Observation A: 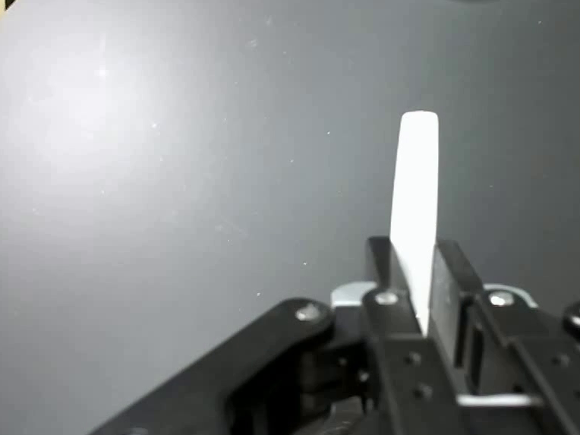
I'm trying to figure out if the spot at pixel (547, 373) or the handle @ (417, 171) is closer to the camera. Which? Going with the spot at pixel (547, 373).
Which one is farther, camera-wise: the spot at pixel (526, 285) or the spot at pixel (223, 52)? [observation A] That would be the spot at pixel (223, 52).
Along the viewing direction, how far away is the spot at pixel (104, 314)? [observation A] Approximately 0.377 metres.
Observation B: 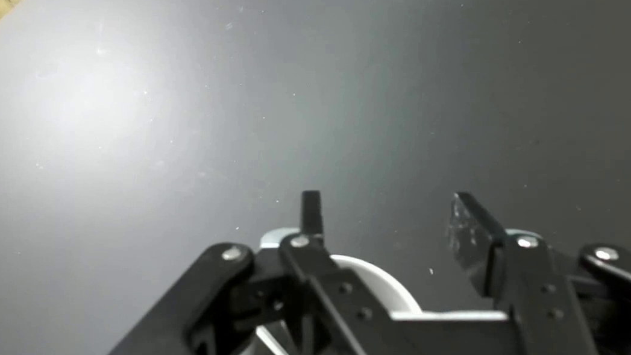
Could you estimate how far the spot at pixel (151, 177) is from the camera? The spot at pixel (151, 177) sits about 0.362 metres away.
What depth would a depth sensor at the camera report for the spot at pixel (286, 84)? It's about 0.419 metres away.
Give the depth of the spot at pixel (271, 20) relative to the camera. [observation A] 0.495 metres, roughly.
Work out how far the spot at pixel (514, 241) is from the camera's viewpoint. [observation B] It's 0.128 metres away.
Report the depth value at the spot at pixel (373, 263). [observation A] Maybe 0.154 metres.
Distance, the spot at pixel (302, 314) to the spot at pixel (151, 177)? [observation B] Approximately 0.289 metres.
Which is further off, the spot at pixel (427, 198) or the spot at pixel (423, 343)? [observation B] Looks like the spot at pixel (427, 198).
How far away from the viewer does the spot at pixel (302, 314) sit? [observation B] I'd say 0.108 metres.
